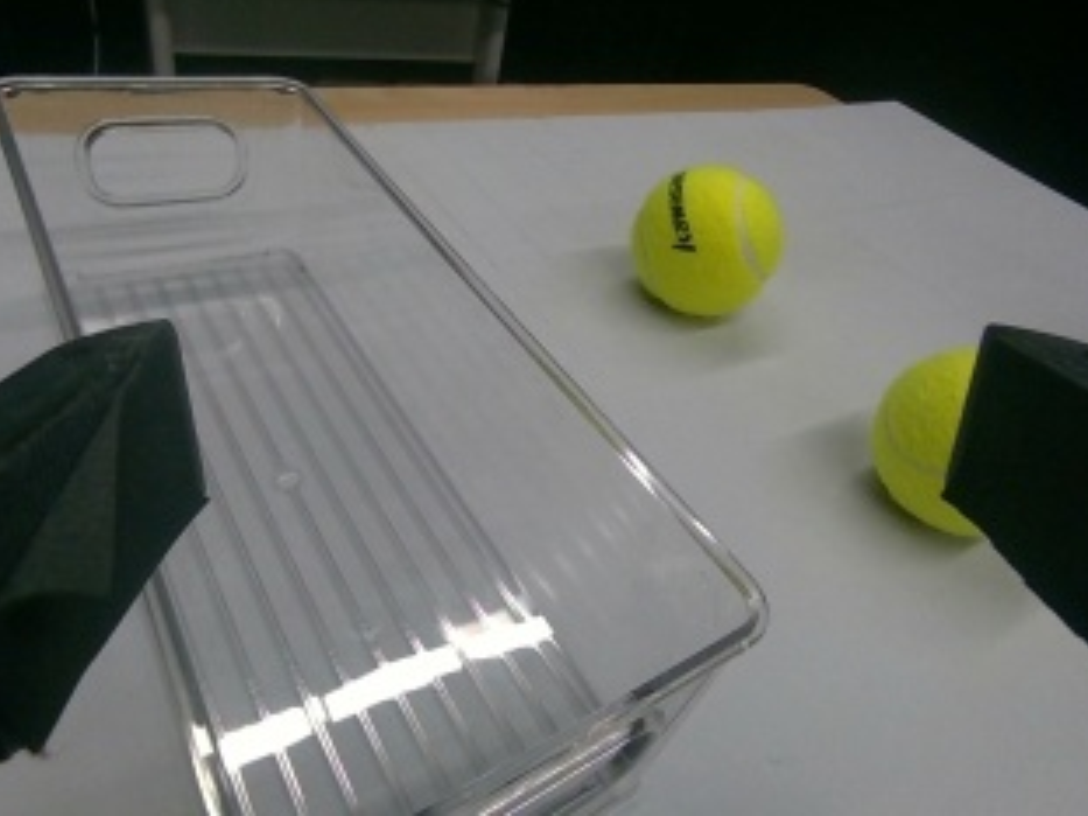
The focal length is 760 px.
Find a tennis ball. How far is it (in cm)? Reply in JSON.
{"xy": [704, 229], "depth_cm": 31.8}
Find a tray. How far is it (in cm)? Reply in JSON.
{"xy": [453, 607], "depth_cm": 21.4}
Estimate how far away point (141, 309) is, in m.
0.280
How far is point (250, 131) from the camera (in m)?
0.282
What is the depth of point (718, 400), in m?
0.314
